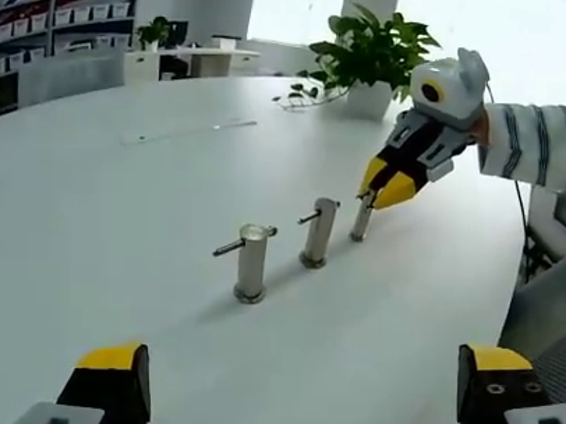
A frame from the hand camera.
Camera distance of the potted plant near (370, 53)? [meters]
Answer: 0.730
Camera distance of point (484, 42)? [meters]
Answer: 1.667
Camera distance of point (471, 322)? [meters]
Answer: 0.232
Camera distance of point (120, 304)? [meters]
Answer: 0.202
Camera distance of point (207, 31)? [meters]
Answer: 4.425
Camera distance of point (357, 311)? [meters]
Answer: 0.236
is point (266, 10) more distant from the lens than point (335, 310)
Return a boolean.
Answer: true
Checking: how far is point (207, 31) from the potted plant near (370, 53)? [meters]
Answer: 4.883
